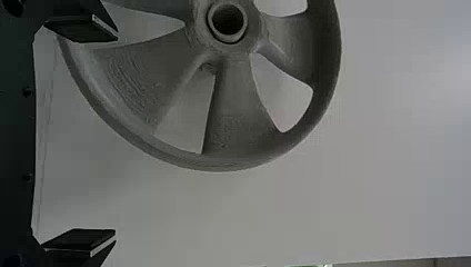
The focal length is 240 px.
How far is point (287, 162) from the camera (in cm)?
35.8
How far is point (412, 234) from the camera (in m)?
0.397
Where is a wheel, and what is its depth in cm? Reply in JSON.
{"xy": [131, 76], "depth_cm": 22.2}
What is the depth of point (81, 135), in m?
0.301
